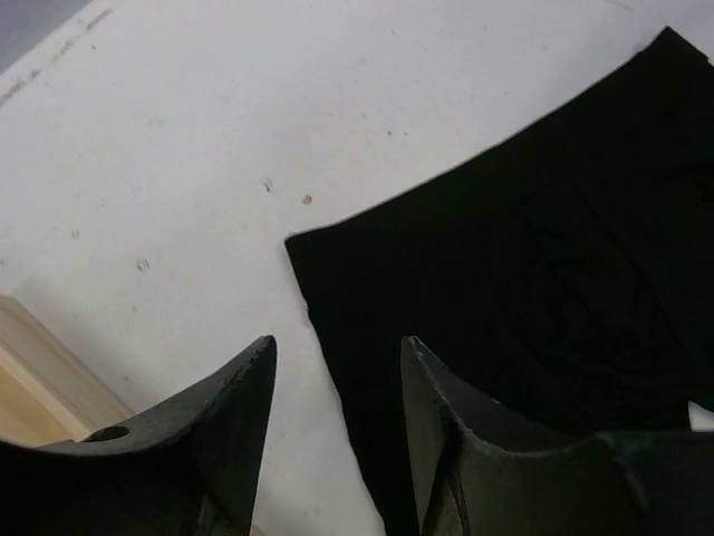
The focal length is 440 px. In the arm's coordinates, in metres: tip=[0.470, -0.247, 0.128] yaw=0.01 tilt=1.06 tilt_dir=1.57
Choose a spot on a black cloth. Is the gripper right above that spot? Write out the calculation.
Black cloth: pixel (549, 265)
Spot straight below the gripper: (343, 354)
Offset right in the picture: about 0.129 m
Offset up in the picture: about 0.055 m
Picture right, in the arm's axes = (cos(yaw), sin(yaw)) = (cos(0.01), sin(0.01)) = (1.000, 0.010)
Picture up, in the arm's axes = (-sin(yaw), cos(yaw)) = (-0.010, 1.000)
Move = offset right * picture right + offset up * picture up = 0.129 * (1.000, 0.010) + 0.055 * (-0.010, 1.000) = (0.128, 0.056) m
Goal = tip + move = (0.470, -0.247) + (0.128, 0.056) = (0.598, -0.191) m
Distance to move = sqrt(0.128^2 + 0.056^2) = 0.140 m
Lined up (within 0.02 m)? 0.140 >= 0.02, so no
